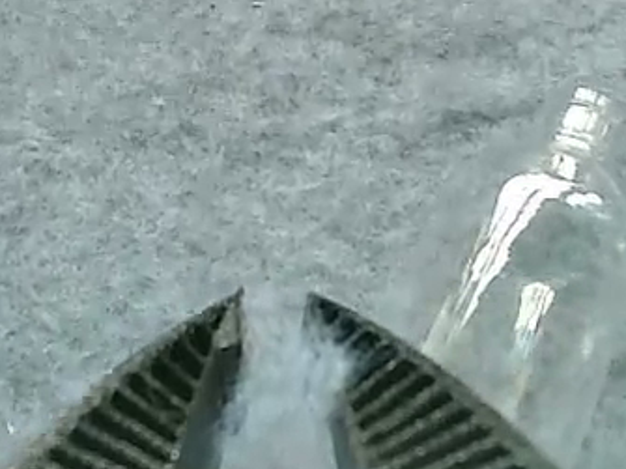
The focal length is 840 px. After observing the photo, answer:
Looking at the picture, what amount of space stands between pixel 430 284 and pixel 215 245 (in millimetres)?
49

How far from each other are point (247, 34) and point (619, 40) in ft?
0.31

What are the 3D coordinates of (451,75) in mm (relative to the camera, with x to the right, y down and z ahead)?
(34, -39, 208)

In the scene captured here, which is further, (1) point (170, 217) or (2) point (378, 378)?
(1) point (170, 217)

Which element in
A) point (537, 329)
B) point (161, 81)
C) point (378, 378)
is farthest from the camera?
point (161, 81)

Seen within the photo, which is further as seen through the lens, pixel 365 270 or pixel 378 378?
pixel 365 270

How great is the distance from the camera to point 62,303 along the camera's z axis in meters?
0.19

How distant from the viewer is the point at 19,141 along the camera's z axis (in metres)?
0.21

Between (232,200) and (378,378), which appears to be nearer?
(378,378)

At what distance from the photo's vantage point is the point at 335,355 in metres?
0.12

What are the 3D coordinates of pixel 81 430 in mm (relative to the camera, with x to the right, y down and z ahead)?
(-26, 22, 96)

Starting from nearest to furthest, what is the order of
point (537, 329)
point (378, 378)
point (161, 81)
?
point (378, 378) < point (537, 329) < point (161, 81)

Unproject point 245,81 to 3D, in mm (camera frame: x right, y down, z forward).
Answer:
(-17, -39, 211)

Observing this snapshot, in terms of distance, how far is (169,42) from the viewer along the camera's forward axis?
0.713ft

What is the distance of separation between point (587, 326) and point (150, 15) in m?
0.13

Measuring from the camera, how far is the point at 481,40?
0.21m

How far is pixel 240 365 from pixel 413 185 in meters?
0.09

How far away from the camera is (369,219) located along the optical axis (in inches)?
7.60

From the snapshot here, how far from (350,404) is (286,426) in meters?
0.07

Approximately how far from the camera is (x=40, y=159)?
8.07 inches

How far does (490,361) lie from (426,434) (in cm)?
8.2

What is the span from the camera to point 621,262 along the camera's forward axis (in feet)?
0.61

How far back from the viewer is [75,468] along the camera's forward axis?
9.1cm
